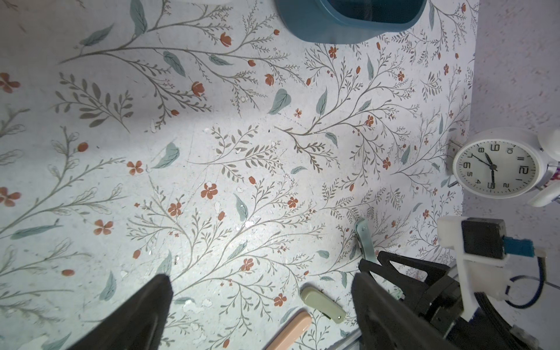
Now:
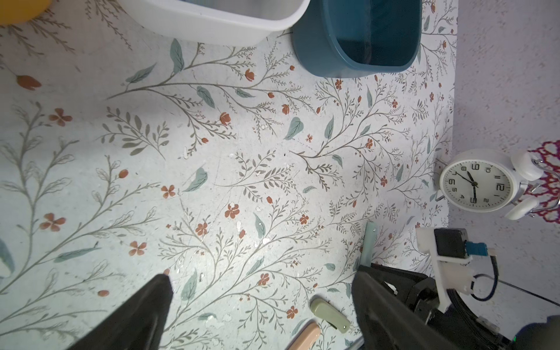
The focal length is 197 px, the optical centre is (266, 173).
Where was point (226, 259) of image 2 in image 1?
[204, 242]
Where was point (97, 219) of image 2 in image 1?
[56, 195]
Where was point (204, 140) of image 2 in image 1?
[174, 112]
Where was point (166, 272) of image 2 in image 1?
[137, 254]
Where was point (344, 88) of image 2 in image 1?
[339, 57]
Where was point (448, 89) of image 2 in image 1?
[467, 61]
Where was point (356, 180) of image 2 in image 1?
[354, 161]
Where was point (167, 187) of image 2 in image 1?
[133, 163]
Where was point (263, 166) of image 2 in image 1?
[244, 142]
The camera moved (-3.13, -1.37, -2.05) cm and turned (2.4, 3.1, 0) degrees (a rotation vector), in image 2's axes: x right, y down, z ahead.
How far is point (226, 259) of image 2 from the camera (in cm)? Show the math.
Same point in image 1: (204, 242)
Lens distortion: small, but non-square pixels can throw off triangulation
Estimated depth ≈ 21.9 cm
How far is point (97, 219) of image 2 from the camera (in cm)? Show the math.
Same point in image 1: (56, 195)
Lens distortion: small
Corrected for the turn = (56, 195) rotated by (-2.4, -3.1, 0) degrees = (30, 205)
Parallax in x = 30 − 97 = -67 px
Pixels from centre = 30 − 266 = -236 px
Depth = (focal length × move right − pixels from centre × move ahead) ÷ parallax = (197 × (-3.13) − (-236) × (-2.05)) ÷ (-67) = (-616.61 − 483.8) ÷ (-67) = -1100.41 ÷ (-67) = 16.4 cm
